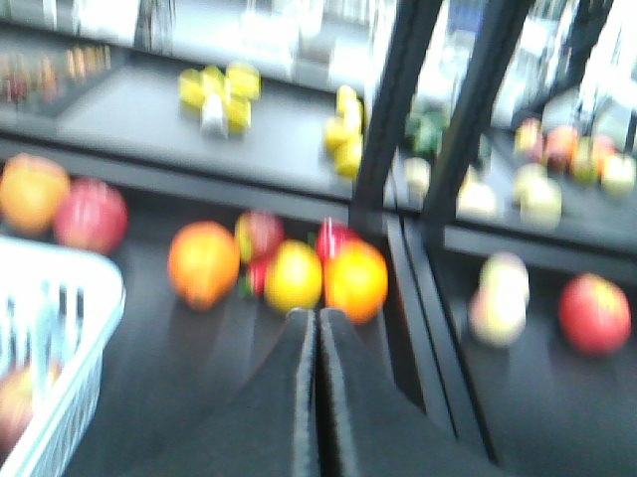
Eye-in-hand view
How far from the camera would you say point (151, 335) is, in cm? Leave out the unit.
60.3
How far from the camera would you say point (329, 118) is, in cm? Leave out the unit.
145.0
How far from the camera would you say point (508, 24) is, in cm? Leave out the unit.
70.0
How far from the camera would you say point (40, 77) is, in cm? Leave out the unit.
118.4
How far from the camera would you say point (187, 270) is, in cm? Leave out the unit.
62.2
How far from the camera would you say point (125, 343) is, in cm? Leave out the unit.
58.5
